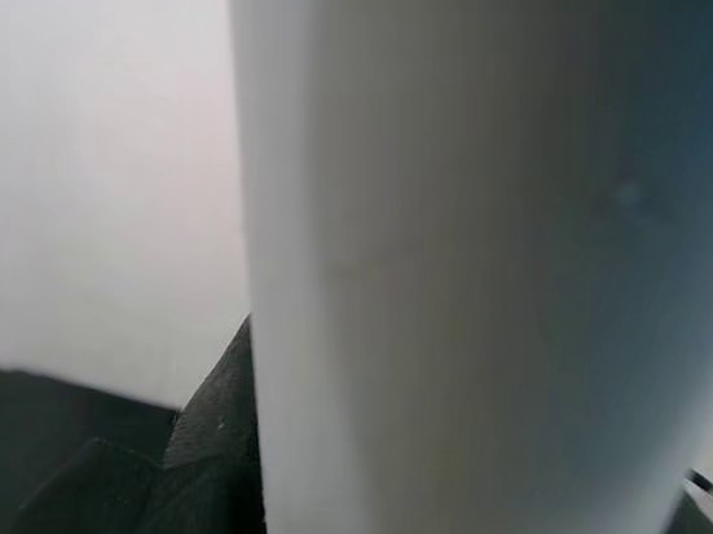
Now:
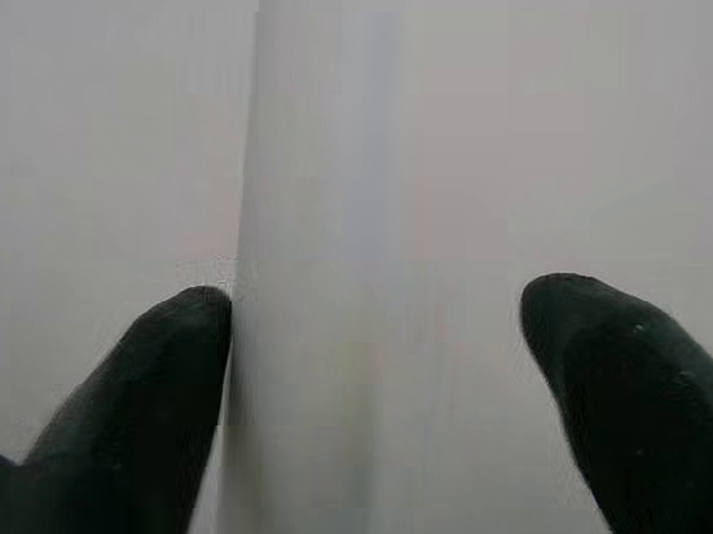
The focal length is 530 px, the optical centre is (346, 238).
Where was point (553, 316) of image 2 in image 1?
on the gripper
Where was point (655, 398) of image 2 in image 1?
on the gripper
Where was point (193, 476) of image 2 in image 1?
on the gripper
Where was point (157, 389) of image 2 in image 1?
on the gripper
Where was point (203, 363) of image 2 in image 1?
on the gripper
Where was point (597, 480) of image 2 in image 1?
on the gripper
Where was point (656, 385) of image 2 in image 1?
on the gripper
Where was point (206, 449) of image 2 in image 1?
on the gripper
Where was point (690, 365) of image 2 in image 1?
on the gripper
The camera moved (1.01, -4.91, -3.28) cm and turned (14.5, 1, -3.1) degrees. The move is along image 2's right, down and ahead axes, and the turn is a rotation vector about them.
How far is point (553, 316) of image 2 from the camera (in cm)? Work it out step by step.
In image 1: it moves with the camera, so can't triangulate
Depth ~ 9.0 cm
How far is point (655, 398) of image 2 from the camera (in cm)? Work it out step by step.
In image 1: it moves with the camera, so can't triangulate
Depth ~ 6.5 cm
